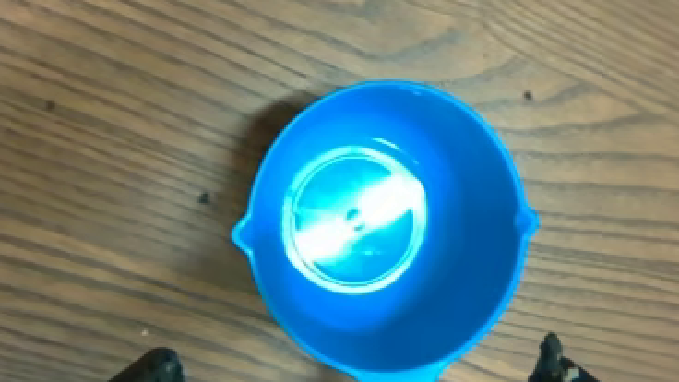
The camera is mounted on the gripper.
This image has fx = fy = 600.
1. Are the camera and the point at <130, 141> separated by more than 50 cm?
No.
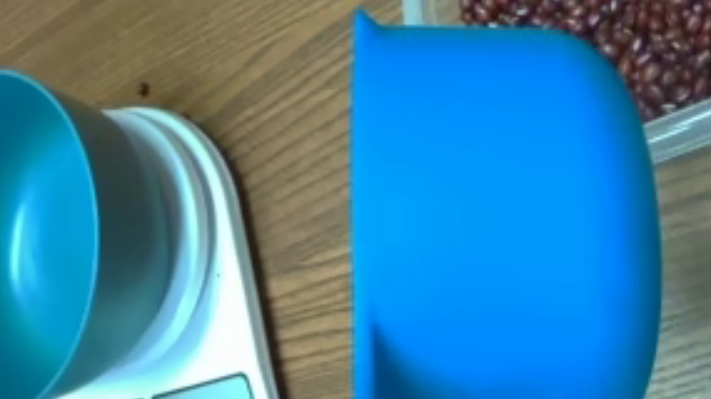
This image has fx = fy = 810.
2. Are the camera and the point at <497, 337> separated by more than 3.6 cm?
Yes.
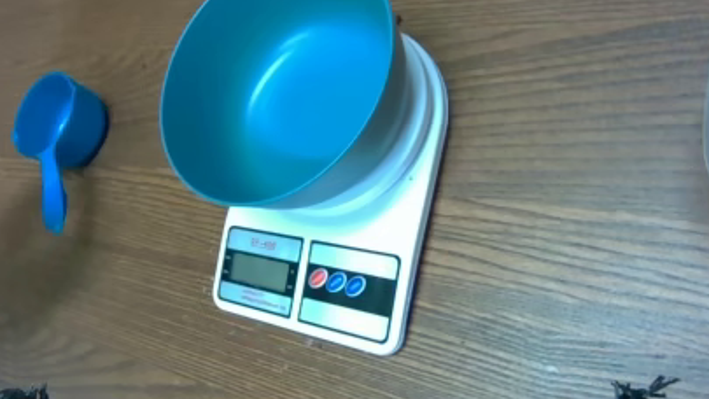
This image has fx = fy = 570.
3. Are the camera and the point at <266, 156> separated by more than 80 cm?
No.
